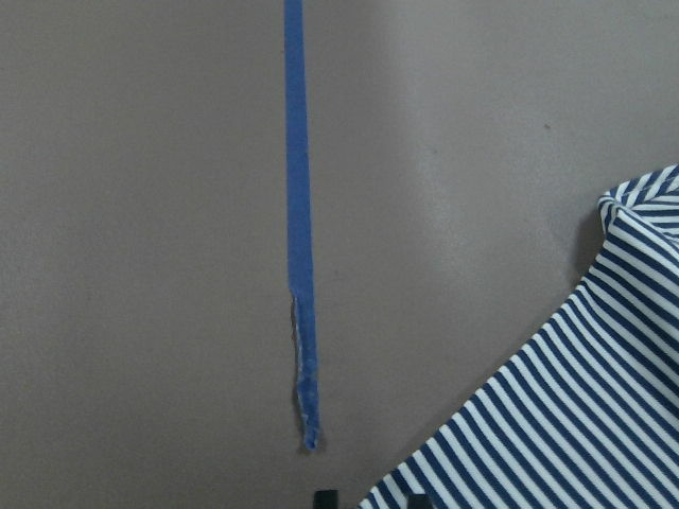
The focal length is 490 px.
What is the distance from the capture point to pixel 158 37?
257 mm

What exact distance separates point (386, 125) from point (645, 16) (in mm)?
180

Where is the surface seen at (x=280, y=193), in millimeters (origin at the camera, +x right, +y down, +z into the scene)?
(-26, -28, 214)

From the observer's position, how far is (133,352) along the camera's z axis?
0.584 feet

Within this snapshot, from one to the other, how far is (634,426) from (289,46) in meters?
0.230

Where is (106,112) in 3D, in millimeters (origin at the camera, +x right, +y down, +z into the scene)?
(-110, -68, 231)

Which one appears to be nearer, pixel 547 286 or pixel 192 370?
pixel 192 370

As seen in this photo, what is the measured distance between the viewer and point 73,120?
22.8 cm

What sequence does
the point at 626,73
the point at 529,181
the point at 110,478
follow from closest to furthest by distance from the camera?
the point at 110,478 → the point at 529,181 → the point at 626,73

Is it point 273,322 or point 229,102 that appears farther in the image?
point 229,102

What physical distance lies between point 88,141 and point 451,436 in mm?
197

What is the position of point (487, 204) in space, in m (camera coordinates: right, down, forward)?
(0.064, -0.023, 0.216)

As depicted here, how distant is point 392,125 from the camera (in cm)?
23.4

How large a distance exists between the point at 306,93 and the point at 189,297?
0.383 feet

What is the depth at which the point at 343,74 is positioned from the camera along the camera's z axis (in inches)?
9.81

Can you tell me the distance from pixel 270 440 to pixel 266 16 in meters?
0.219

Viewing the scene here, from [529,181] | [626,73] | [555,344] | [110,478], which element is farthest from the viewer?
[626,73]

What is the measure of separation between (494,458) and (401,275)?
2.90 inches

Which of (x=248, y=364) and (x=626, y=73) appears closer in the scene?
(x=248, y=364)

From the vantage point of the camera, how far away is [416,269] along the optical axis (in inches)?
7.82

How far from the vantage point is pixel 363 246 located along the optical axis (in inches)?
7.98

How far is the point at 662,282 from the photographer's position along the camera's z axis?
178 millimetres

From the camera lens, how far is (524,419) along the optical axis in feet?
0.564
